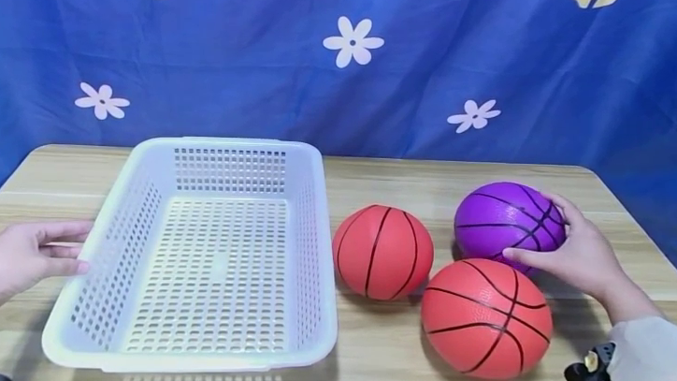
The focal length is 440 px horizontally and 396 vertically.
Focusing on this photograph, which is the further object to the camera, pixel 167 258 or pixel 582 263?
pixel 167 258

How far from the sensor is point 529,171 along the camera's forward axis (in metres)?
0.86

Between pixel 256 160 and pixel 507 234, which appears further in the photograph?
pixel 256 160

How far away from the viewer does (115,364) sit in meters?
0.39

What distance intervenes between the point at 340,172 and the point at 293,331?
0.33 m

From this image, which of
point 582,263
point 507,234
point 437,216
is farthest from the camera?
point 437,216

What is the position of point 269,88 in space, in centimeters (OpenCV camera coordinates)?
(-10.7, -17.5, 66.2)

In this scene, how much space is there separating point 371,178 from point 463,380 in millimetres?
357

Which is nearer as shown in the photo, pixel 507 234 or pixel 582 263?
pixel 582 263

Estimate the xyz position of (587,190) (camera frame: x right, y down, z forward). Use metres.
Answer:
(0.435, -0.002, 0.809)

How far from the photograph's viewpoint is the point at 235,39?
58.6 centimetres

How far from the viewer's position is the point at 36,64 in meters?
0.59

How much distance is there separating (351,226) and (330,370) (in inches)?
6.82

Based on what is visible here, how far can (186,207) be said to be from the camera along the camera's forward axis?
0.65m

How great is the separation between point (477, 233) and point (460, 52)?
0.29 m

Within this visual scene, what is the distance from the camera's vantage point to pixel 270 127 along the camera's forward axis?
72.0 cm

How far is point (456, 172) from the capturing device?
82.6 cm

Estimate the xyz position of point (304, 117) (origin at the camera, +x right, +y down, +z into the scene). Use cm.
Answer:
(-5.6, -13.3, 70.9)

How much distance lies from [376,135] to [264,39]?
27.5cm

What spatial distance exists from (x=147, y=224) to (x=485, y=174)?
1.933ft

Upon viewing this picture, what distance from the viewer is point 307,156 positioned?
63.2cm

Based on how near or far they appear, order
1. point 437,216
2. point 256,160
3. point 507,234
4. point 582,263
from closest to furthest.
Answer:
point 582,263, point 507,234, point 256,160, point 437,216

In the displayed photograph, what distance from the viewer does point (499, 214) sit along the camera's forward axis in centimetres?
57.5
